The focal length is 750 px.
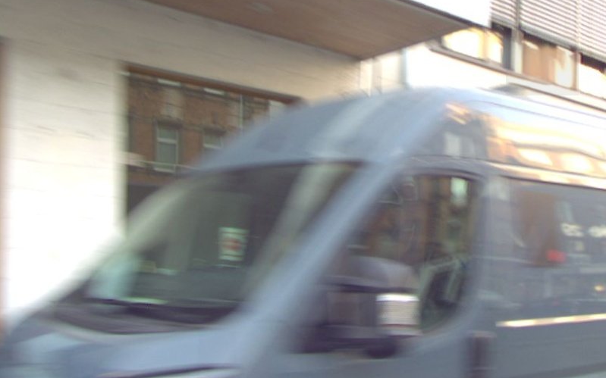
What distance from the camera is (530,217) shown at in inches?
145

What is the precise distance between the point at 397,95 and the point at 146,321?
1.57 m

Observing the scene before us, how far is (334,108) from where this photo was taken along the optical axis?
3.91 meters

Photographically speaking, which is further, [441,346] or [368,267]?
[441,346]

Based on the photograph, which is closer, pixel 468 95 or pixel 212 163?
pixel 468 95

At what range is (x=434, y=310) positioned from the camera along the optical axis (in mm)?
3207

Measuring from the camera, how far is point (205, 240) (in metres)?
3.38

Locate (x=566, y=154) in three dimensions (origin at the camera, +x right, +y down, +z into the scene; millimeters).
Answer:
(1374, -173, 3928)

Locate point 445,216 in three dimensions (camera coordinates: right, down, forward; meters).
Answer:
(0.70, 0.13, 3.68)

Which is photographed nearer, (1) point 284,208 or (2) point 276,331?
(2) point 276,331

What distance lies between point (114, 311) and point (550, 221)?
216 cm

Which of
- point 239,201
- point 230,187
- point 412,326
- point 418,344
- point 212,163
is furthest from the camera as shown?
point 212,163

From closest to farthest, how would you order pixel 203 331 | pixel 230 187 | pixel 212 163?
pixel 203 331, pixel 230 187, pixel 212 163

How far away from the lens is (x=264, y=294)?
9.16 feet

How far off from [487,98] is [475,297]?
93cm

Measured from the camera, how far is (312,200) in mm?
3160

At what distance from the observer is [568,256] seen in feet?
12.6

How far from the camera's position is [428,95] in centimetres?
350

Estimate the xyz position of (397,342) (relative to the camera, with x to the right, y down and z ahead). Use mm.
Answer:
(385, 603, 3020)

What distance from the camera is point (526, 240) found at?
3.66m

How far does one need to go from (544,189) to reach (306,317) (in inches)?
66.8

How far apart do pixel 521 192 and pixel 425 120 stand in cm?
68

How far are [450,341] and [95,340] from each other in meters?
1.48
